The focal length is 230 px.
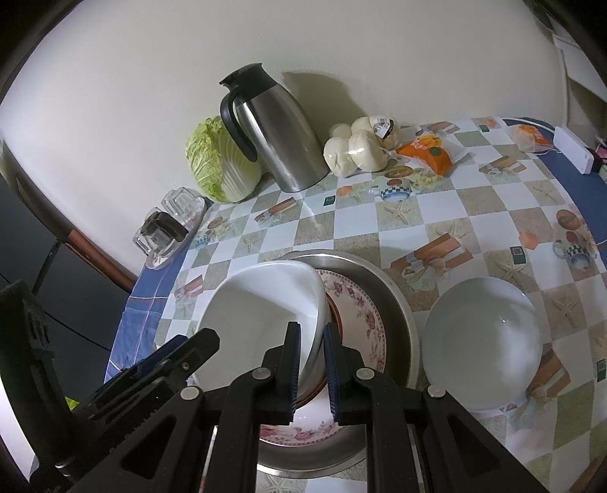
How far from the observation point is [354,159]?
0.371m

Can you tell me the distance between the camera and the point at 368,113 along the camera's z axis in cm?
42.4

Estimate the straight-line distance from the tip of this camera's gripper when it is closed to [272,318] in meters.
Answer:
0.080

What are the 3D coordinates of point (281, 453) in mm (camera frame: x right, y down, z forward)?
(-22, 159, 152)

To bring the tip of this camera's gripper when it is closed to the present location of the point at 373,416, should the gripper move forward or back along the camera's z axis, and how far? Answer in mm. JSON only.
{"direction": "back", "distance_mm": 73}

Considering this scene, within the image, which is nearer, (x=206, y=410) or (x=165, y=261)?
(x=206, y=410)

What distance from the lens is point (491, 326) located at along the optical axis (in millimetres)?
179

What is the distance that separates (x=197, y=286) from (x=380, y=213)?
0.363 metres

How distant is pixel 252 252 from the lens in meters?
0.405

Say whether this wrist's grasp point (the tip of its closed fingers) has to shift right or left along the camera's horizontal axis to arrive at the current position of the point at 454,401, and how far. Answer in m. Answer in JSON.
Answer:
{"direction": "right", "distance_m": 0.048}

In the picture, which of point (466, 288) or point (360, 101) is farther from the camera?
point (360, 101)

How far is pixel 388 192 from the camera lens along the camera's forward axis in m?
0.344

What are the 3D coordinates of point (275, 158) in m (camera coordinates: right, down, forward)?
(-0.061, -0.210, 0.412)

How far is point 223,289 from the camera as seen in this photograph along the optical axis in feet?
0.622

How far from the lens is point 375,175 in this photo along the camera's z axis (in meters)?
0.384

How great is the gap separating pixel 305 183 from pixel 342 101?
0.695 ft

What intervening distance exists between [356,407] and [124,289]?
1.727 meters

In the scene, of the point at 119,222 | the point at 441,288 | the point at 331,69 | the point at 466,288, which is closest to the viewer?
the point at 466,288

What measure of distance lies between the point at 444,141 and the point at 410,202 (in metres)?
0.142

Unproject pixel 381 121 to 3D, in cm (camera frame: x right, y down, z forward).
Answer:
(13.7, -26.9, 35.4)

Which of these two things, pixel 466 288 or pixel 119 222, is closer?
pixel 466 288

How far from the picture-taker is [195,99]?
1.364 ft

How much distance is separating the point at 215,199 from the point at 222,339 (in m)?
0.414

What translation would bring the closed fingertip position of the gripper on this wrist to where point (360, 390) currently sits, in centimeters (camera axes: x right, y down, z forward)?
(1.8, 0.7, -5.7)

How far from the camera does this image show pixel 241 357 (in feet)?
0.602

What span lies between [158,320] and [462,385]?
55.0 centimetres

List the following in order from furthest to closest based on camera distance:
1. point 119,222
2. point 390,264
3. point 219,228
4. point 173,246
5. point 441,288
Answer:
point 119,222 > point 173,246 > point 219,228 > point 390,264 > point 441,288
